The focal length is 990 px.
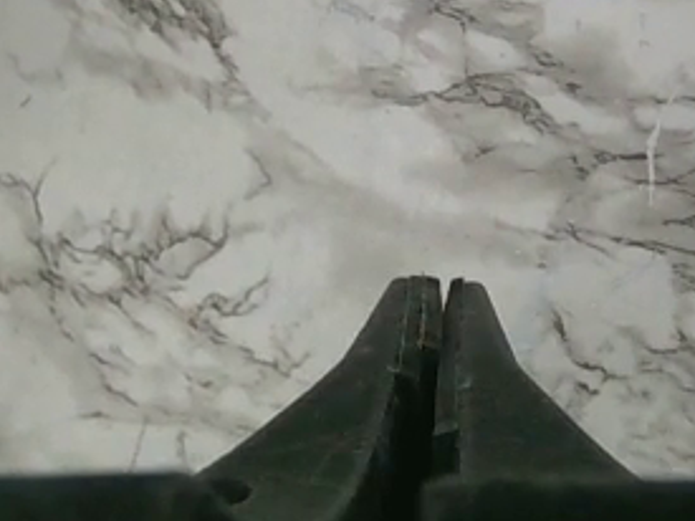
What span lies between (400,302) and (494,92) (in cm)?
20.9

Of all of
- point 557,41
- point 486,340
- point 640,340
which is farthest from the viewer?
point 557,41

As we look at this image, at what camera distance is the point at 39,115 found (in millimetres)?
425

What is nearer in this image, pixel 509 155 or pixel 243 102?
pixel 509 155

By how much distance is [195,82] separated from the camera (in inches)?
15.35

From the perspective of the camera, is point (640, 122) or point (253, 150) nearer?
point (640, 122)

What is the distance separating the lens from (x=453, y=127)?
0.335 meters

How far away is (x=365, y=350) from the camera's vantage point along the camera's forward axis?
0.113 metres

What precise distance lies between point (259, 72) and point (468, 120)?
0.291 feet

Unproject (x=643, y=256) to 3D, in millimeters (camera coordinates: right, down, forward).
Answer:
(92, -1, 300)

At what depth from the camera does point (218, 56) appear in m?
0.386

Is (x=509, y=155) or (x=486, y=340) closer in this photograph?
(x=486, y=340)

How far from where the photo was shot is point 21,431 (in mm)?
408

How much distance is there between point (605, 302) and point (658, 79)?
7.3cm

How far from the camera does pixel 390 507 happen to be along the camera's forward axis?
80 millimetres

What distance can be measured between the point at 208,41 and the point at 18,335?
13.9 cm

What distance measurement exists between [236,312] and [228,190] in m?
0.045

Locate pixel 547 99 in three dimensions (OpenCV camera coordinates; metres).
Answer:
(0.066, -0.053, 0.321)

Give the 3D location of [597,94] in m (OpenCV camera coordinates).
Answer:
(0.081, -0.054, 0.313)

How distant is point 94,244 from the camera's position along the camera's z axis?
403 mm

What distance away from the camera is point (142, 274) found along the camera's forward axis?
39.0cm

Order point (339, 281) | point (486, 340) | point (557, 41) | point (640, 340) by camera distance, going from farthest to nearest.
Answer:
point (339, 281)
point (557, 41)
point (640, 340)
point (486, 340)

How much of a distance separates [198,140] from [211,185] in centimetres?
1.9
